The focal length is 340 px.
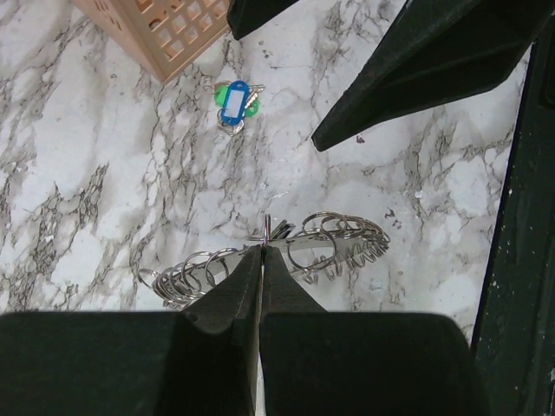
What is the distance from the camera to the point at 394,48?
108 millimetres

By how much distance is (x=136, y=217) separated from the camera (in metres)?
0.329

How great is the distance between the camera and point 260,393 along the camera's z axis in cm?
6.2

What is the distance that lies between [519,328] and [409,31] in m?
0.287

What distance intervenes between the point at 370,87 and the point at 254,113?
9.54 inches

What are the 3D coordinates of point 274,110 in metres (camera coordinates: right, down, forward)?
(-0.006, -0.104, 0.347)

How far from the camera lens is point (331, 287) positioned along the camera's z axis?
0.301 meters

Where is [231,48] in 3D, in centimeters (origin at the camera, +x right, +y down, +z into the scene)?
(-5.3, -17.9, 36.9)

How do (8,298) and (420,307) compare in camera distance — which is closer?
(420,307)

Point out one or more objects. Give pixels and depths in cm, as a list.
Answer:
- blue-green tag (232, 98): 34.5 cm

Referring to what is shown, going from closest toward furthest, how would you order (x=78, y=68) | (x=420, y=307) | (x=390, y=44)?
(x=390, y=44) < (x=420, y=307) < (x=78, y=68)

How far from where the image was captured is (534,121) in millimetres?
327

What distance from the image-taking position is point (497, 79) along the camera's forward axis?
13.3 centimetres

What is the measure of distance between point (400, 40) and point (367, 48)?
0.284 metres

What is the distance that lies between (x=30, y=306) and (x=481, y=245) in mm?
418

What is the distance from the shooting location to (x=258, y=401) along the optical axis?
6.8 cm

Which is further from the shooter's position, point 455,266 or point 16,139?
point 16,139

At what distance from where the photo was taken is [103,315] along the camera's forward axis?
0.034 metres
